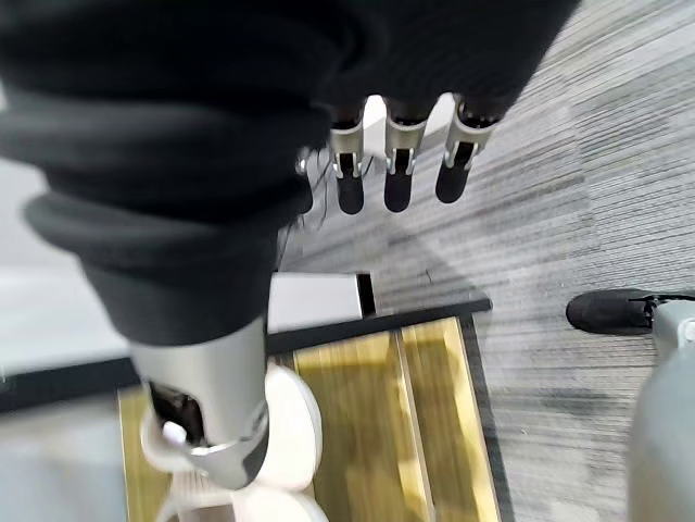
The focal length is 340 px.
Give the 3D distance separating the point at x=186, y=219 and the point at x=37, y=469. (in m) Answer in a sentence.
The direct distance between the point at x=186, y=219 and the point at x=37, y=469 works out to 0.445 metres.
quick q: the point at x=40, y=49 under 0.015 metres from the cam? Answer yes or no.
no
Let me check the distance from the point at x=257, y=58 to the point at x=163, y=124. (in m) Answer in a sentence.
Measured point to point, the point at x=257, y=58 and the point at x=163, y=124 are 0.014 metres apart.
Does the point at x=37, y=469 or the point at x=186, y=219 sit farther from the camera? Answer in a sentence.
As for the point at x=37, y=469 and the point at x=186, y=219, the farther away is the point at x=37, y=469.
Give the depth of the point at x=257, y=58 relative to the camera. (in m) Answer in a sentence.
The range from the camera to the point at x=257, y=58 is 0.042 metres.
is the camera less than 0.16 metres away from the point at x=355, y=82
Answer yes or no.
yes
closer one? the point at x=163, y=124 / the point at x=393, y=454
Answer in a sentence.
Of the point at x=163, y=124 and the point at x=393, y=454, nearest the camera position is the point at x=163, y=124.
